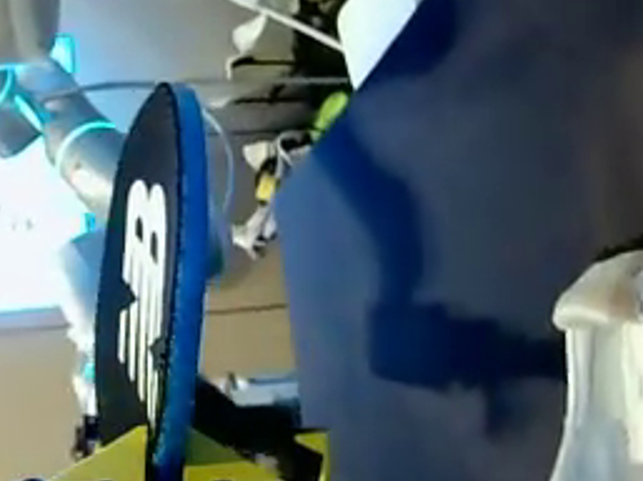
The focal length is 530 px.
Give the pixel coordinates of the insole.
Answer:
[146,269]

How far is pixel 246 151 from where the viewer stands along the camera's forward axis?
2.218m

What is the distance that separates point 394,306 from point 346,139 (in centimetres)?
25.0

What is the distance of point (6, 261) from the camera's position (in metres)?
1.726

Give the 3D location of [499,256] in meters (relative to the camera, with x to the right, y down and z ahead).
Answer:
(0.170, 0.016, 0.482)

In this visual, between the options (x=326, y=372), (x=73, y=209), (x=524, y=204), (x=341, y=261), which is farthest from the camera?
(x=73, y=209)

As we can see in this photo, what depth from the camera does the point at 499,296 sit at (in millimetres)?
484

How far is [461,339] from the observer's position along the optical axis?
543 mm

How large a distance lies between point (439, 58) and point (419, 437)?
43.3cm

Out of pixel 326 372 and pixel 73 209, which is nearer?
pixel 326 372

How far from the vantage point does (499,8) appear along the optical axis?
1.412 ft

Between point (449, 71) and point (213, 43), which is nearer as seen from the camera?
point (449, 71)

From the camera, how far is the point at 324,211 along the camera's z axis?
86.6cm

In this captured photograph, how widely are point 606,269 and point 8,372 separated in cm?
231.7

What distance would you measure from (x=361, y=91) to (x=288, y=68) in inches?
56.94

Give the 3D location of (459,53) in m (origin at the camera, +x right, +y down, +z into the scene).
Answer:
(0.146, -0.180, 0.498)

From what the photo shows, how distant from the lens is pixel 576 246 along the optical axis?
390 mm

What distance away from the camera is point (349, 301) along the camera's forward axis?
80.0 cm
